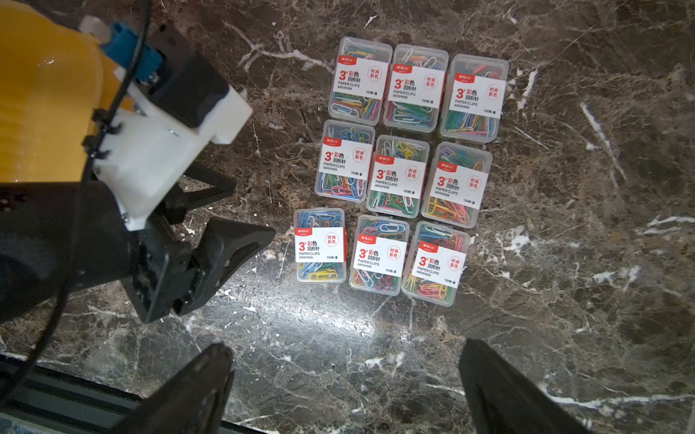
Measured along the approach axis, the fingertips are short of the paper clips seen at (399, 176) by 6.3 inches.
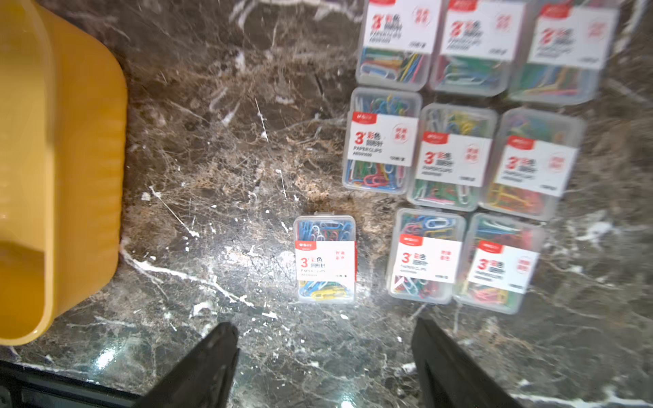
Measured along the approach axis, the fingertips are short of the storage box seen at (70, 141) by 3.6 inches.
